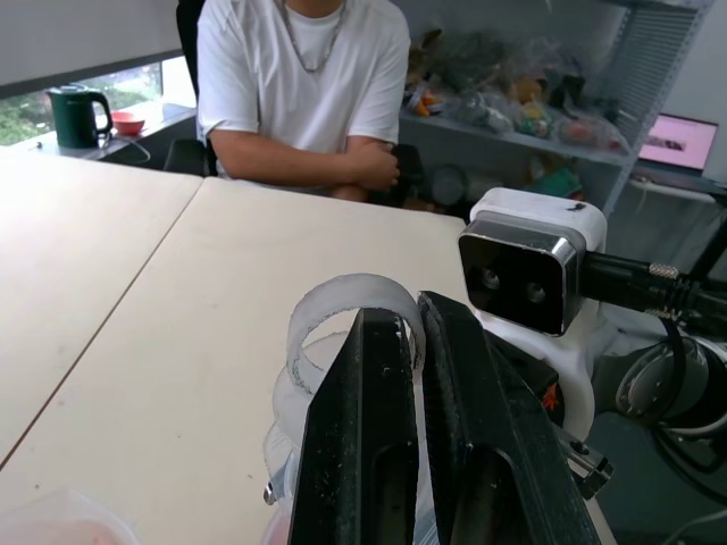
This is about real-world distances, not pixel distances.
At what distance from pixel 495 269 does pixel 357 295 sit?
82 mm

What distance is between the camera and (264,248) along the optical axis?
1.660ft

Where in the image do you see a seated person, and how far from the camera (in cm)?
(306, 95), 86.0 cm

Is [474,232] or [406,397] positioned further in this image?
[474,232]

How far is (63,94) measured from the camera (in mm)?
1203

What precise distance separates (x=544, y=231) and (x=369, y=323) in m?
0.09

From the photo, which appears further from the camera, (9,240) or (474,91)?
(474,91)

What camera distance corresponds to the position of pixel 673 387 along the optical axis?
24.2 centimetres

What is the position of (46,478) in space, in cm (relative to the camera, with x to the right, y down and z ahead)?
(-18.6, 11.9, 25.8)

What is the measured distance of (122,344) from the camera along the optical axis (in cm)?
35.2

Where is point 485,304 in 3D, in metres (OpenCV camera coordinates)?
(0.046, 0.011, 0.173)

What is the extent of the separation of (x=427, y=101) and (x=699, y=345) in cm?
131.2

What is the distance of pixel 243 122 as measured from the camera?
0.84 meters

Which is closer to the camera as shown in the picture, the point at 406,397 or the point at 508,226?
the point at 406,397

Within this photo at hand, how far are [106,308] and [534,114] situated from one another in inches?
58.12

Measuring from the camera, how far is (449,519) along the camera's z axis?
0.215 ft

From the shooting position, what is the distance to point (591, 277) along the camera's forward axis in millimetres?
141

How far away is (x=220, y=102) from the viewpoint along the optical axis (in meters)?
0.82
